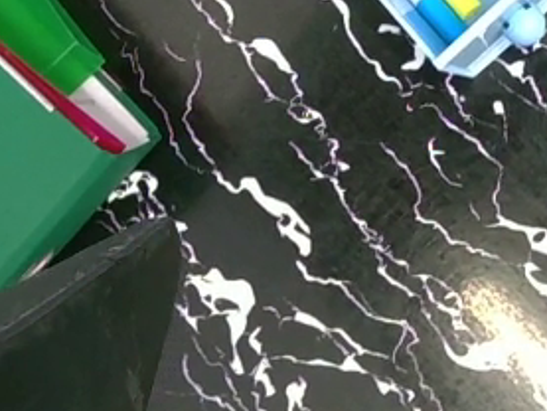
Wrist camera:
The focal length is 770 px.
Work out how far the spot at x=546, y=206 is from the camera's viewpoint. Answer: 0.360 m.
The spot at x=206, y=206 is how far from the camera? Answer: 0.427 m.
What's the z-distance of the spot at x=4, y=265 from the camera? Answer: 0.386 m.
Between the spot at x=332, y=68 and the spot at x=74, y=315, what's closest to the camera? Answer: The spot at x=74, y=315.
